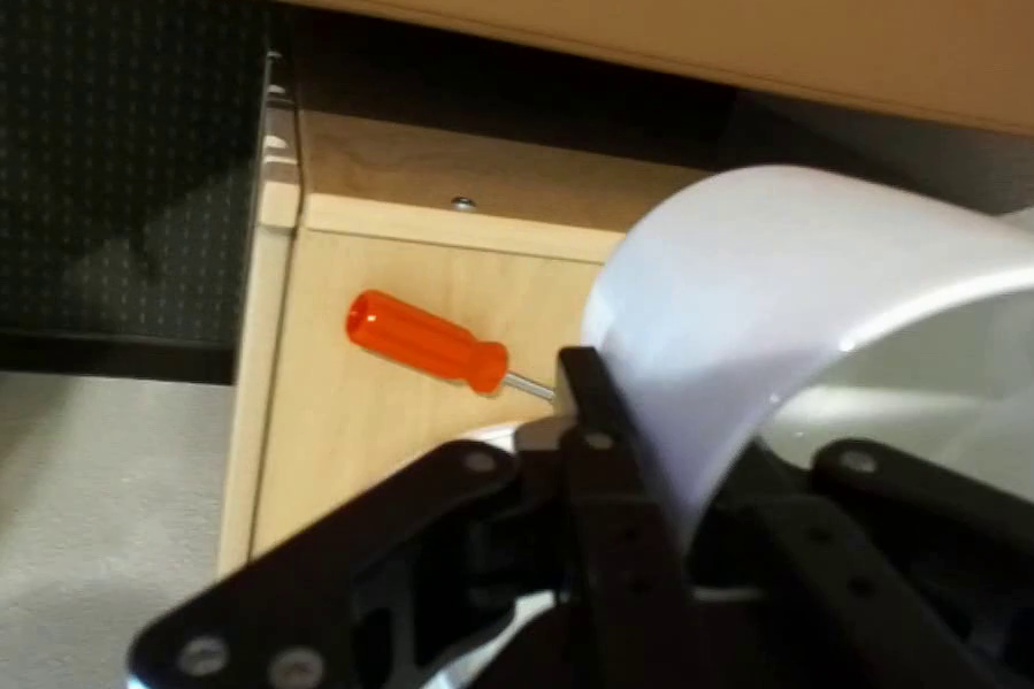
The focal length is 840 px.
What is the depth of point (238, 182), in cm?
116.0
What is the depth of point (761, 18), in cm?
47.8
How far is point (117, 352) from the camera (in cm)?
118.7
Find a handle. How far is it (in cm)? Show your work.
Pixel: (406, 334)
Endpoints: (350, 310), (503, 376)
Size in pixels = sqrt((503 - 350)^2 + (376 - 310)^2) = 167 px
Real size: about 9.0 cm
Depth = focal length * real size / size in pixels = 840 * 9.0 / 167 = 45.3 cm
